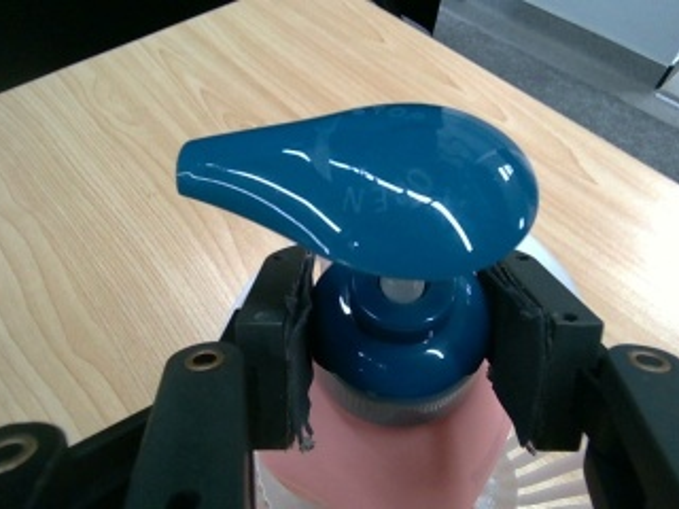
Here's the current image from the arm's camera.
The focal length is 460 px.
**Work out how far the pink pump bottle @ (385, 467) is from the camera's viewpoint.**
About 8.9 centimetres.

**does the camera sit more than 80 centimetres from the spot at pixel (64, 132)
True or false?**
False.

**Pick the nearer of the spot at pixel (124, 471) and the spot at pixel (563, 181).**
The spot at pixel (124, 471).

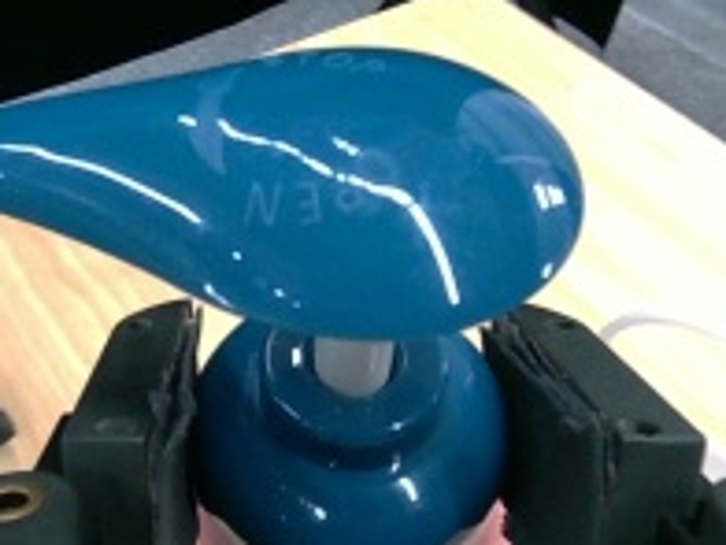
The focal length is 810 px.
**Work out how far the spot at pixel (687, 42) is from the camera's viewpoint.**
About 176.1 centimetres.

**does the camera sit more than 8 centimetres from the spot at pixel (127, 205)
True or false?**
False.

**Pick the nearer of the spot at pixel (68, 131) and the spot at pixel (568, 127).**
The spot at pixel (68, 131).

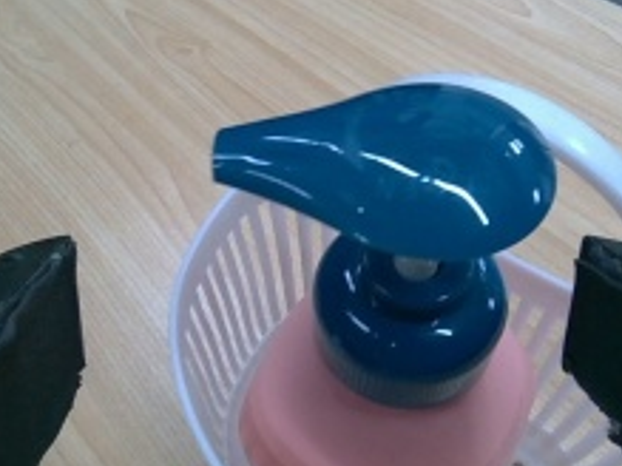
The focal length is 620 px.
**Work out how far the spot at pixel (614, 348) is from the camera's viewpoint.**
About 8.7 centimetres.

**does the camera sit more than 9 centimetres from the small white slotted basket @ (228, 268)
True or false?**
True.

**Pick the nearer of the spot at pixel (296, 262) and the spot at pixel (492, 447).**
The spot at pixel (492, 447).

